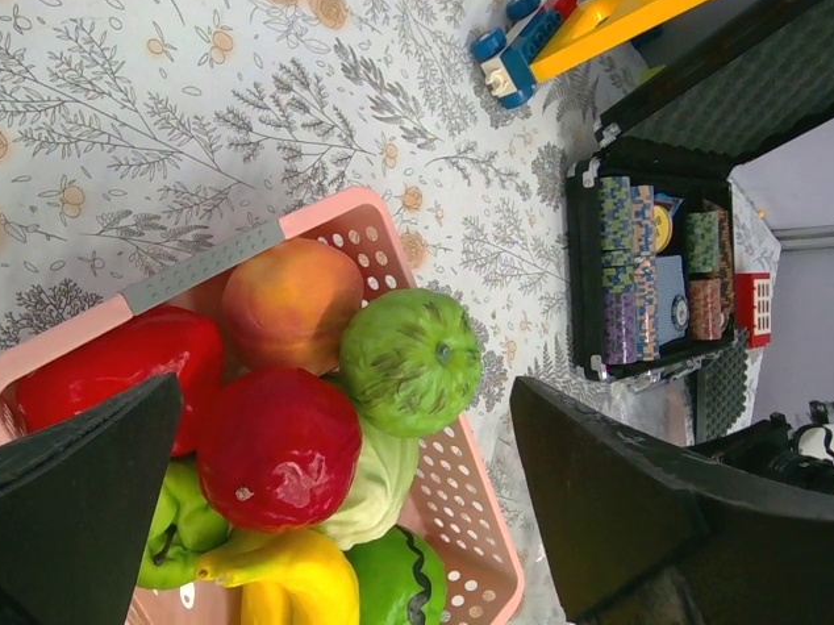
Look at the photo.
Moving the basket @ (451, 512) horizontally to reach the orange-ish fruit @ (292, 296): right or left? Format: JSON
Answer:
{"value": "left"}
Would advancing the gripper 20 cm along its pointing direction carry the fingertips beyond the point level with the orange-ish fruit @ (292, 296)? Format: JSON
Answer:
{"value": true}
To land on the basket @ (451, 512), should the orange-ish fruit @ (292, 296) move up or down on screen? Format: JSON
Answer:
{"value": "down"}
